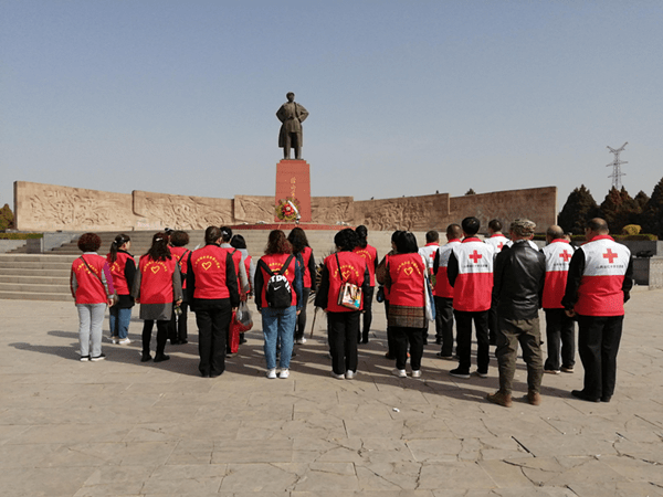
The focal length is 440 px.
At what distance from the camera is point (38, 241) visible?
17484 millimetres

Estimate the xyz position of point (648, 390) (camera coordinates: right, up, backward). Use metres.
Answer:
(2.77, -1.24, -3.82)

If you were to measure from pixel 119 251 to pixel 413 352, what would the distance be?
13.3ft

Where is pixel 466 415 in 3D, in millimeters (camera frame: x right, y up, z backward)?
(998, -1234, -3219)

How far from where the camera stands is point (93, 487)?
2.21 meters

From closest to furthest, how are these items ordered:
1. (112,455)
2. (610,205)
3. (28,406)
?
1. (112,455)
2. (28,406)
3. (610,205)

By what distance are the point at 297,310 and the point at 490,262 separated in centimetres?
202

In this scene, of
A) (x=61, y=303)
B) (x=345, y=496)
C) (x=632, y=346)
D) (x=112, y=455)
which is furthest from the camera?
(x=61, y=303)

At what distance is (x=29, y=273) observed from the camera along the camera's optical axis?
36.2ft

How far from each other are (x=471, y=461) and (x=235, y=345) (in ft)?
9.98

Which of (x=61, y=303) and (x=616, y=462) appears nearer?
(x=616, y=462)

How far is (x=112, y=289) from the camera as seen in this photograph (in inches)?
191

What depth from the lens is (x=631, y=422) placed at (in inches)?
122

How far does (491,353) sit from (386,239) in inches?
458

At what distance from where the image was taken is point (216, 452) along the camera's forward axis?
8.50 feet

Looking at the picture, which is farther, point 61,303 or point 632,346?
point 61,303

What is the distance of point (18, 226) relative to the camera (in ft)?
71.3

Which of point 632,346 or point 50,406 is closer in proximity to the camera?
point 50,406

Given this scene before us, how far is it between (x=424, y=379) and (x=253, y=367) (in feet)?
5.76

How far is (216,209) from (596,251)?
29217 millimetres

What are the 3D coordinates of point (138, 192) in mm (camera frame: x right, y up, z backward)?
(-11979, 3467, -27125)

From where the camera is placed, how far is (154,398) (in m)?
3.59

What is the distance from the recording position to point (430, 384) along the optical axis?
4.00 m
